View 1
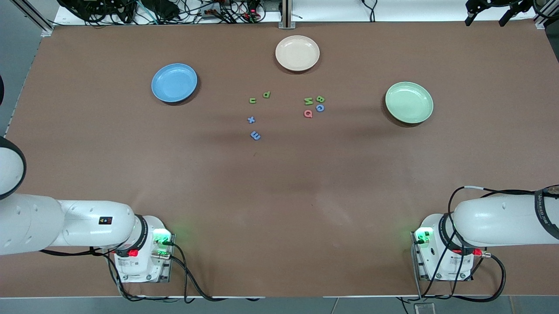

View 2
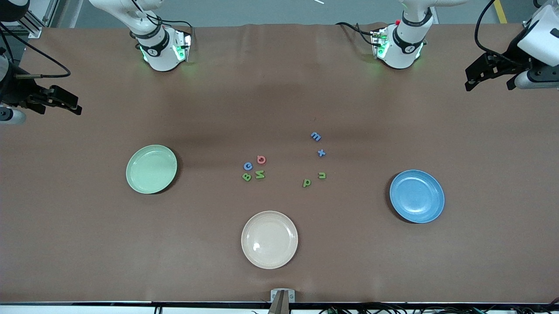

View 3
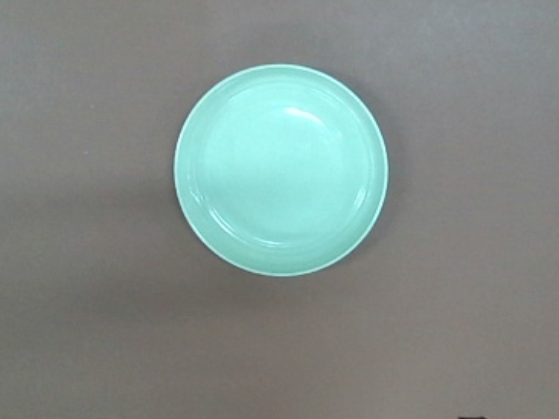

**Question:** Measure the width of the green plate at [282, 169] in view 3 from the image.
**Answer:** 199 mm

